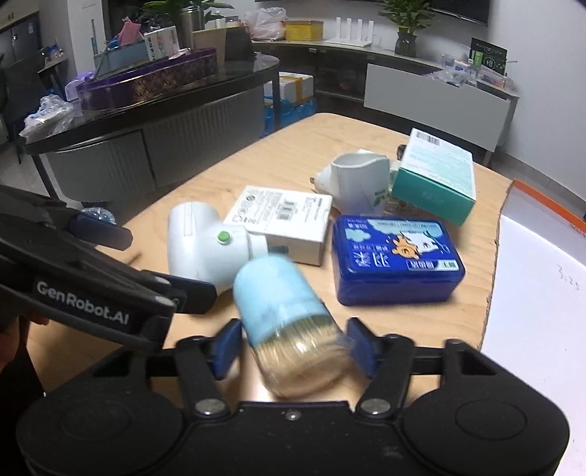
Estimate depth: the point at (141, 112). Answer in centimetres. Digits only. 38.3
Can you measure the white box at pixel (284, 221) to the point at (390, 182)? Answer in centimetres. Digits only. 9.5
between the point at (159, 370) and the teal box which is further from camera teal box
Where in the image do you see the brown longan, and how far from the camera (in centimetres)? Not in this picture
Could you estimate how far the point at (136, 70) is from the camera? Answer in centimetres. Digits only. 34.4
